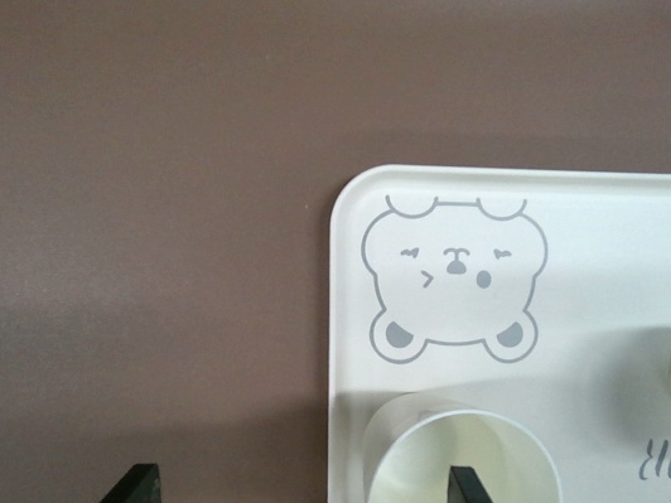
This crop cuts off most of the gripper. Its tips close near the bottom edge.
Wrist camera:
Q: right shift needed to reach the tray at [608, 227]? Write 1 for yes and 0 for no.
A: 1
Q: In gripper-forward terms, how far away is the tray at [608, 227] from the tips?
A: Around 119 millimeters
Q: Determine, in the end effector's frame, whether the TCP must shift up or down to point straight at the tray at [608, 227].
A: Up
